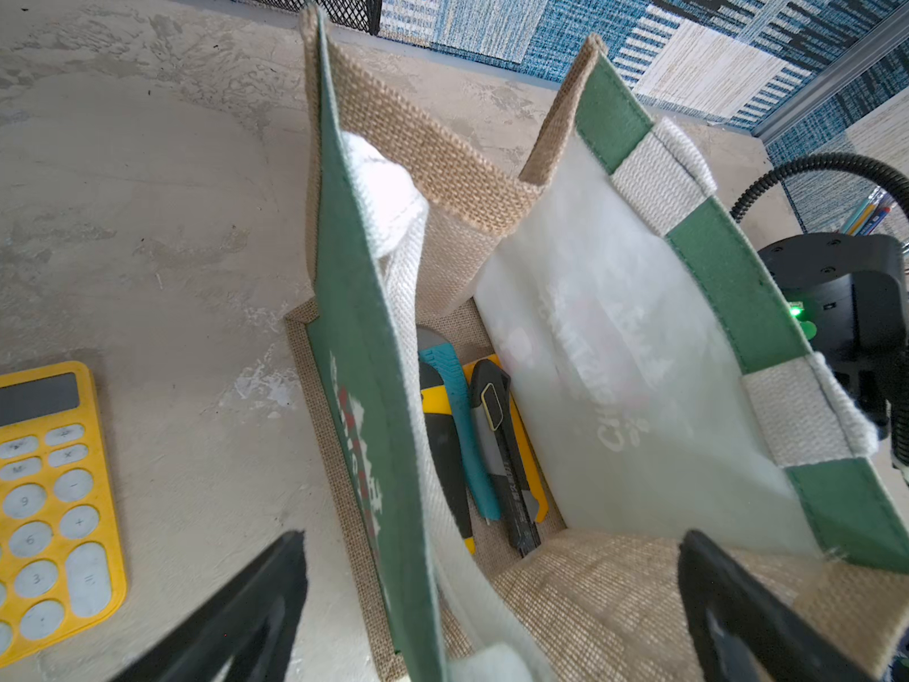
The gripper needs to line up with the yellow calculator at pixel (45, 557); what side-to-side move does that take (millimeters)?
left by 240 mm
What is the distance between the camera and the yellow calculator at pixel (45, 557) (millimeters)?
203 mm
up or down in the picture so the gripper points at the yellow calculator at pixel (45, 557)
down
